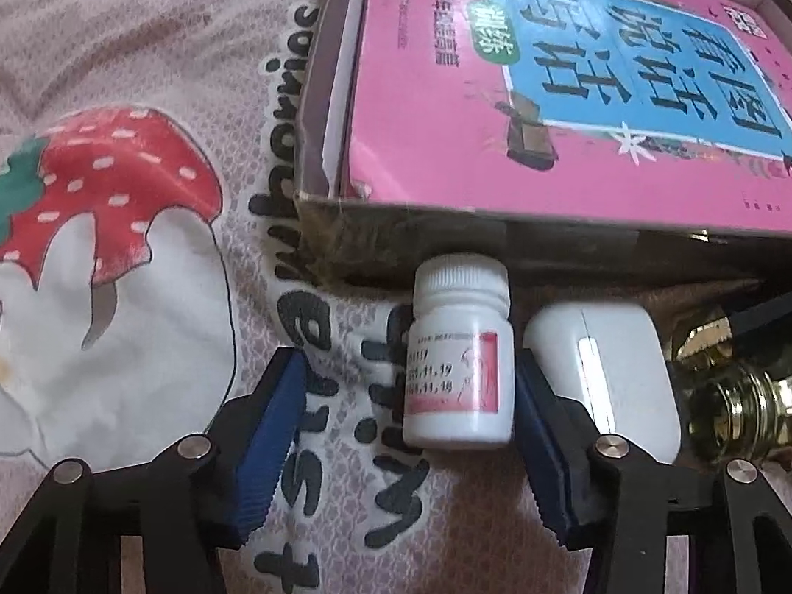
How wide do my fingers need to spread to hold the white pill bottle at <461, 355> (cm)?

roughly 2.6 cm

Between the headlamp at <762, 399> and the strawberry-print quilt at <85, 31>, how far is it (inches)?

roughly 12.2 in

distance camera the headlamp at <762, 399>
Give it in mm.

roughly 93 mm

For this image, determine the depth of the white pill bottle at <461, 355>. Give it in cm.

roughly 10.0 cm

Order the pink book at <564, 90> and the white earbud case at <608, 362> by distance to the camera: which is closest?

the white earbud case

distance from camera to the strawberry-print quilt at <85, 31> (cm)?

roughly 16.7 cm

